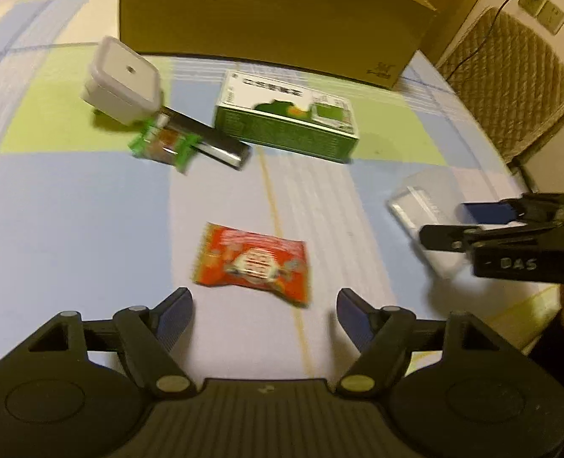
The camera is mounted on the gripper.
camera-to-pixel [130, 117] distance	200 mm.
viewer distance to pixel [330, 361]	175 mm.
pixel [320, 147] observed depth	248 mm.
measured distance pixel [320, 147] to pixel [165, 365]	214 mm.
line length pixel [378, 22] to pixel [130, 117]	266 mm.
